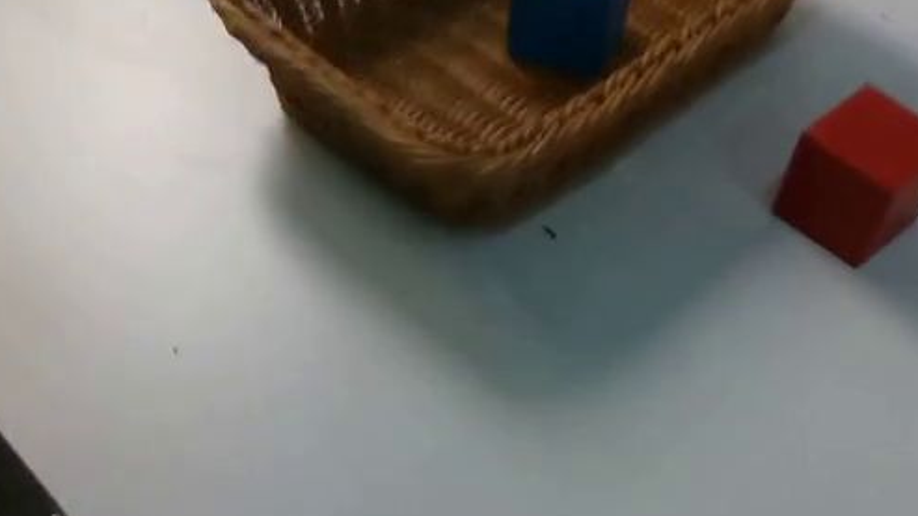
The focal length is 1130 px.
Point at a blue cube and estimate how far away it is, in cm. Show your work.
Position in the image: (568, 2)
Opposite edges: (510, 3), (624, 13)
Span in pixels = √((624 − 510)² + (13 − 3)²) = 114 px
Real span ≈ 5.5 cm
Depth = focal length × real span / span in pixels = 1130 × 5.5 / 114 = 54.5 cm
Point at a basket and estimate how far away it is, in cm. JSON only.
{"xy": [378, 41], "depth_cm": 58.6}
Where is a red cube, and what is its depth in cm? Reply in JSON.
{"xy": [866, 166], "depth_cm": 47.9}
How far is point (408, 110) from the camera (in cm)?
55.3
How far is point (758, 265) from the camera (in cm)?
51.3
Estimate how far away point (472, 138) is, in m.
0.54
